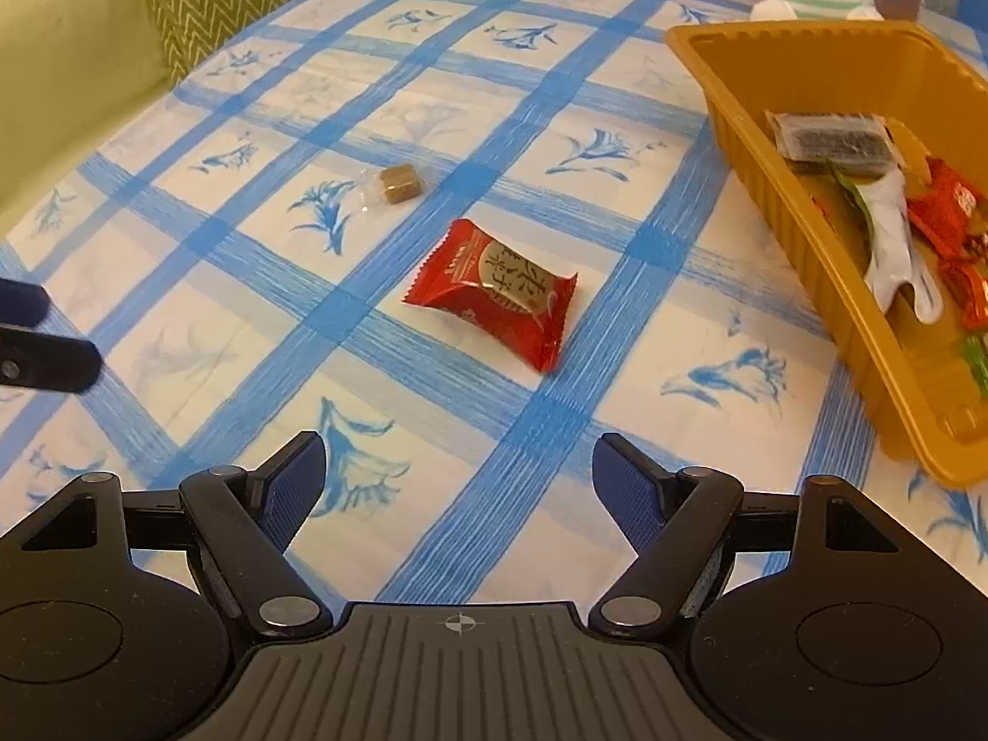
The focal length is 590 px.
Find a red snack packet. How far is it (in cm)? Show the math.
Position in the image: (471, 275)
Edges: (429, 256), (563, 326)
Size in pixels = sqrt((563 - 429)**2 + (326 - 256)**2) = 151 px
Physical size ~ 6.5 cm
Depth = focal length * physical size / size in pixels = 590 * 6.5 / 151 = 25.4 cm
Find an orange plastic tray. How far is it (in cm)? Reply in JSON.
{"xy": [926, 409], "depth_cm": 13.6}
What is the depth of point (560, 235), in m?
0.292
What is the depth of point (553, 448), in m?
0.221
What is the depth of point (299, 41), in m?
0.492
